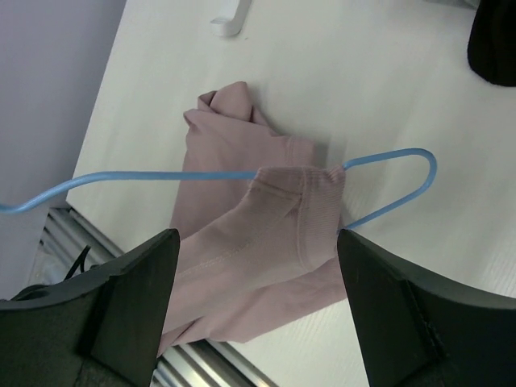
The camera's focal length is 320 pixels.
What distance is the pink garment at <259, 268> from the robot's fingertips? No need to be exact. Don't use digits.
Eleven centimetres
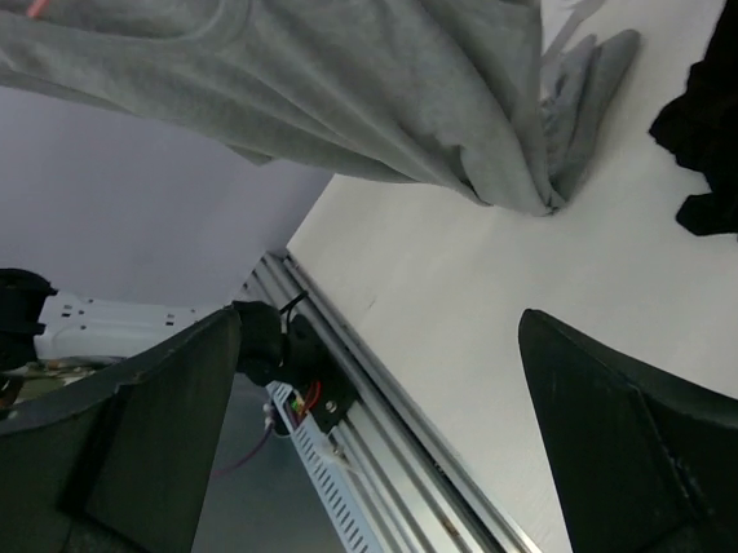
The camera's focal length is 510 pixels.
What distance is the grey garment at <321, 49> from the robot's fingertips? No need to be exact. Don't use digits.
Twenty-six centimetres
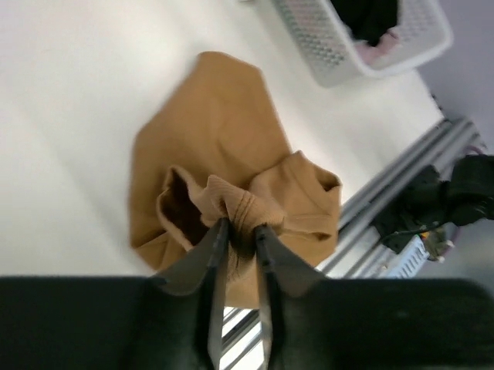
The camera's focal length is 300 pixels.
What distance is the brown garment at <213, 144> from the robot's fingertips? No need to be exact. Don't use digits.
Twenty-three centimetres
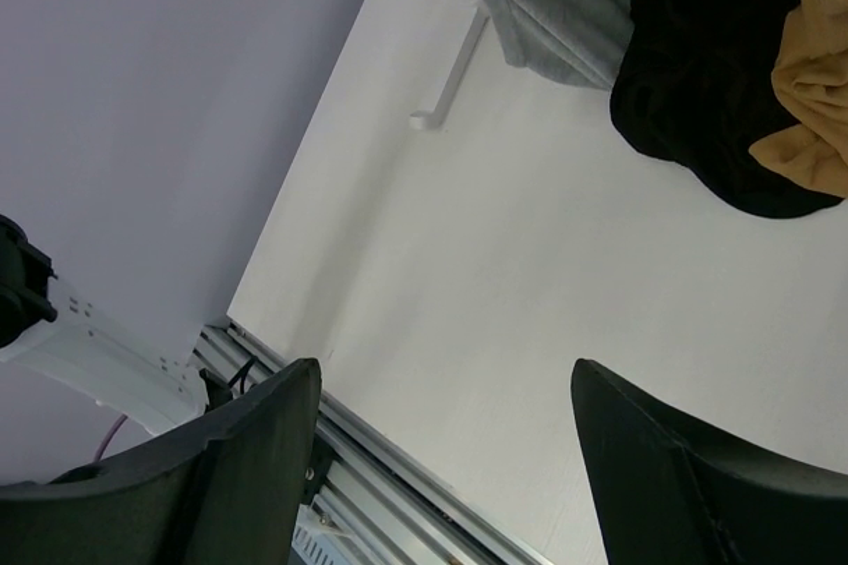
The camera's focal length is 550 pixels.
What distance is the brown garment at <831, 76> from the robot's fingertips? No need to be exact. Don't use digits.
Thirty-four centimetres
